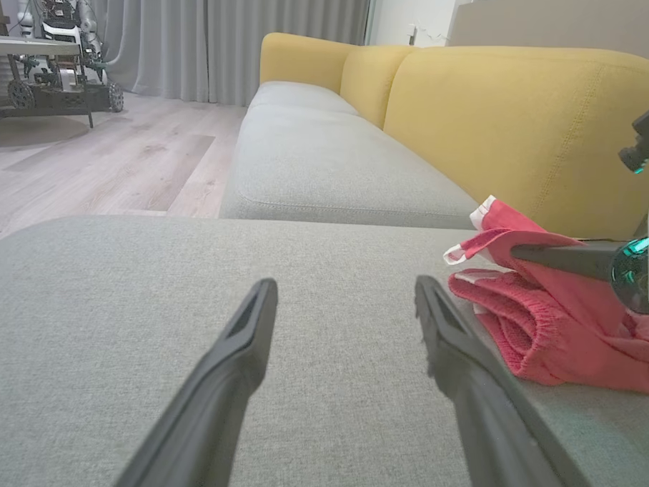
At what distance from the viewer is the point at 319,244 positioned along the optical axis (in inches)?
16.82

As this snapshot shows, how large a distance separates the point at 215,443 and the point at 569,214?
0.826 meters

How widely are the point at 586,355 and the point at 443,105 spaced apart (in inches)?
39.73

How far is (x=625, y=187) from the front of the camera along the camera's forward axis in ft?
2.193

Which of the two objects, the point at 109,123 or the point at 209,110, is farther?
the point at 209,110

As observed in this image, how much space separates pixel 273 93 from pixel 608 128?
175.6 centimetres

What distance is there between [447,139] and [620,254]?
923mm

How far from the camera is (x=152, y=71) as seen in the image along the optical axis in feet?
11.495

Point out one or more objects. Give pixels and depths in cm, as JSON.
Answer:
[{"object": "yellow backrest", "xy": [529, 106], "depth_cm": 71.4}]

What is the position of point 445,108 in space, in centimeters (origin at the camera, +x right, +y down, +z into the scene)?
(37.7, -42.0, 107.7)

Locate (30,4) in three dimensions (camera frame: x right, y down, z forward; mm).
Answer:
(-1817, -1478, 2185)

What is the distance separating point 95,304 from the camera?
0.295 meters

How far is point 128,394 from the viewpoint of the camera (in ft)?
0.734

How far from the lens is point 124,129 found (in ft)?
7.641

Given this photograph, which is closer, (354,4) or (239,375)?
(239,375)

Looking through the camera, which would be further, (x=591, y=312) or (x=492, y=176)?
(x=492, y=176)

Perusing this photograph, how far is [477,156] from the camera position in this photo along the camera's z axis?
0.877 metres

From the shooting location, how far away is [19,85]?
233.1 cm
